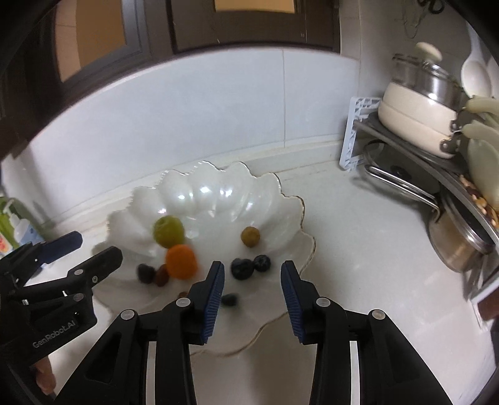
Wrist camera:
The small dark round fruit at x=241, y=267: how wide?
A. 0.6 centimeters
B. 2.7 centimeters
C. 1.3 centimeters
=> B. 2.7 centimeters
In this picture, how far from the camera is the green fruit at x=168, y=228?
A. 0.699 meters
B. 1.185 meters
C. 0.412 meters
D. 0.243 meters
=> D. 0.243 meters
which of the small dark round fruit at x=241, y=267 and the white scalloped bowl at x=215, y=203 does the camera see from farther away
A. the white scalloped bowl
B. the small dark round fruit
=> A. the white scalloped bowl
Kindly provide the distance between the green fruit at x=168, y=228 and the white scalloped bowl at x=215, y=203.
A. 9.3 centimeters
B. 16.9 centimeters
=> A. 9.3 centimeters
